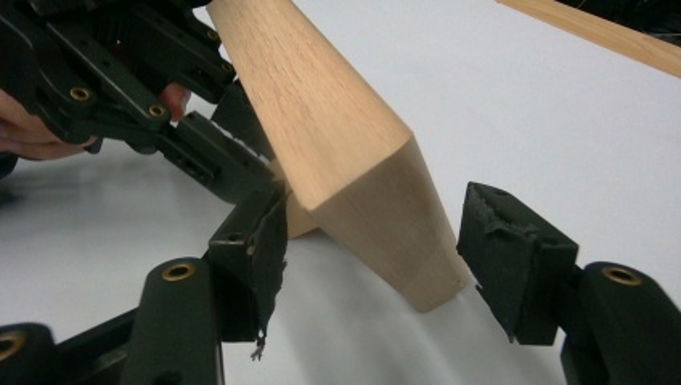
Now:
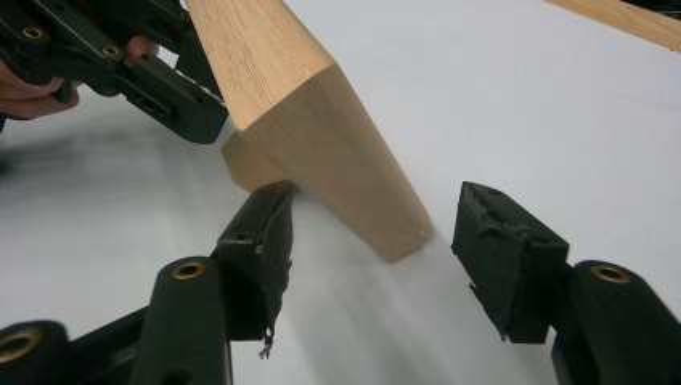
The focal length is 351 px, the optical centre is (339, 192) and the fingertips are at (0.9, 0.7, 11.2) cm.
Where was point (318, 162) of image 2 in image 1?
[379, 233]
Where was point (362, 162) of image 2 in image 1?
[421, 228]
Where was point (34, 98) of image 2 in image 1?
[56, 142]
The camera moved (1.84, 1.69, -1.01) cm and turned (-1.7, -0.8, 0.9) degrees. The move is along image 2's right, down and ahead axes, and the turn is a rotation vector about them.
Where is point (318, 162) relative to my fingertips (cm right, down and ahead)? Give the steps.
Same point in image 1: (379, 233)
Lens distortion: small
With the camera's turn undone = (379, 233) rotated by (1.7, 0.8, -0.9) degrees = (384, 222)
Disparity in x = 384 - 318 = 66 px
Pixels from centre = 384 - 339 = 45 px
Depth = (focal length · move right - pixels from centre · move ahead) / disparity = (351 · 1.84 - 45 · (-1.01)) / 66 = (645.84 - (-45.45)) / 66 = 691.29 / 66 = 10.5 cm
Right of the camera = (x - centre x) · depth / focal length = (318 - 339) · 10.5 / 351 = -0.6 cm
Down from the camera = (y - centre y) · depth / focal length = (162 - 192) · 10.5 / 351 = -0.9 cm
Offset = (right, down, depth) - fingertips = (-0.6, -0.9, 10.5) - (0.9, 0.7, 11.2) = (-1.5, -1.6, -0.7) cm
Between the fingers? maybe
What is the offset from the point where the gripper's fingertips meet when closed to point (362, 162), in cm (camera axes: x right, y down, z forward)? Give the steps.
Same point in image 1: (421, 228)
Lens distortion: small
With the camera's turn undone = (421, 228) rotated by (1.7, 0.8, -0.9) degrees = (426, 216)
Disparity in x = 426 - 362 = 64 px
Pixels from centre = 426 - 339 = 87 px
Depth = (focal length · move right - pixels from centre · move ahead) / disparity = (351 · 1.84 - 87 · (-1.01)) / 64 = (645.84 - (-87.87)) / 64 = 733.71 / 64 = 11.5 cm
Right of the camera = (x - centre x) · depth / focal length = (362 - 339) · 11.5 / 351 = 0.8 cm
Down from the camera = (y - centre y) · depth / focal length = (162 - 192) · 11.5 / 351 = -1.0 cm
Offset = (right, down, depth) - fingertips = (0.8, -1.0, 11.5) - (0.9, 0.7, 11.2) = (-0.1, -1.7, 0.3) cm
Between the fingers? maybe
